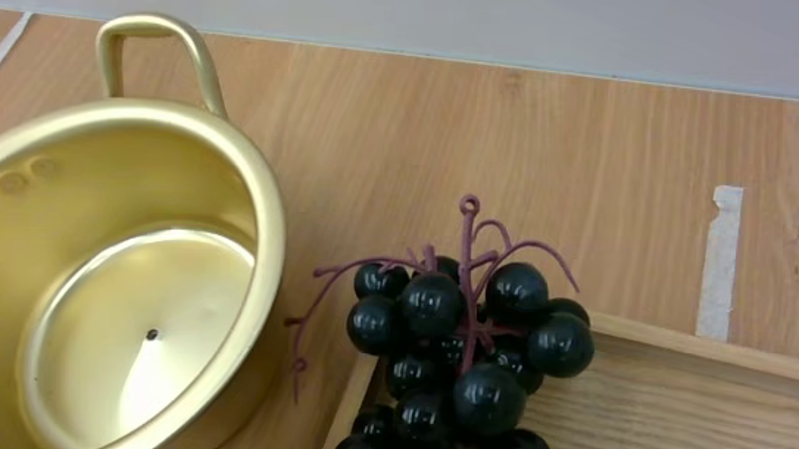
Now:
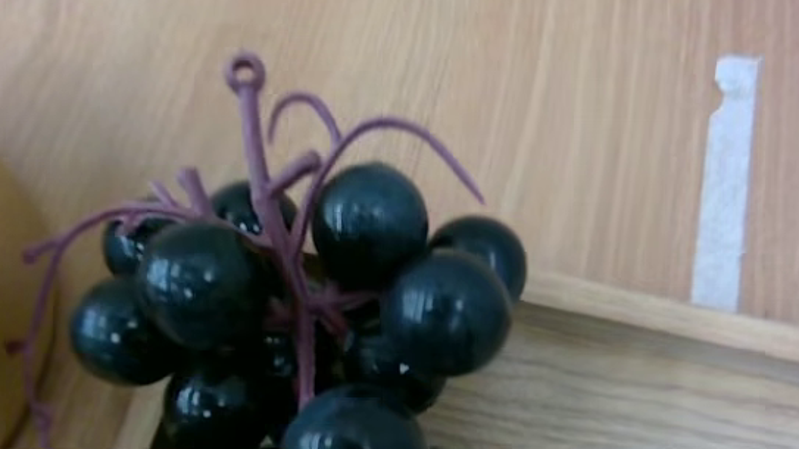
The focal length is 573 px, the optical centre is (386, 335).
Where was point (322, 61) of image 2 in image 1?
[454, 182]
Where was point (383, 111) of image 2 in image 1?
[493, 214]
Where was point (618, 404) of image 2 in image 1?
[645, 396]
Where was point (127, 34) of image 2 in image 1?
[327, 162]
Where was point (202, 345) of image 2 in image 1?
[424, 330]
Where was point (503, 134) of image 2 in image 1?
[572, 231]
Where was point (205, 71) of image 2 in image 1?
[378, 186]
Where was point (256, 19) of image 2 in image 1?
[411, 155]
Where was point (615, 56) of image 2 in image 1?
[647, 183]
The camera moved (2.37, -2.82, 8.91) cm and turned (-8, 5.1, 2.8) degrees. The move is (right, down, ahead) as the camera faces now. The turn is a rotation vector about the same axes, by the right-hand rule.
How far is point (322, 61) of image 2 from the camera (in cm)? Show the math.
Same point in image 1: (454, 182)
Lens distortion: small
Corrected for the turn = (454, 182) rotated by (8, -5.1, -2.8) degrees = (395, 92)
Shift in x = 395 - 322 = 73 px
Pixels from centre = 395 - 386 = 9 px
Depth = (focal length * move right - pixels from centre * move ahead) / shift = (573 * 2.37 - 9 * 8.91) / 73 = (1358.01 - 80.19) / 73 = 1277.82 / 73 = 17.5 cm
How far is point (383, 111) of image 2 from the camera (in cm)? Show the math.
Same point in image 1: (493, 214)
Lens distortion: small
Corrected for the turn = (493, 214) rotated by (8, -5.1, -2.8) degrees = (436, 125)
Shift in x = 436 - 383 = 53 px
Pixels from centre = 436 - 386 = 50 px
Depth = (focal length * move right - pixels from centre * move ahead) / shift = (573 * 2.37 - 50 * 8.91) / 53 = (1358.01 - 445.5) / 53 = 912.51 / 53 = 17.2 cm
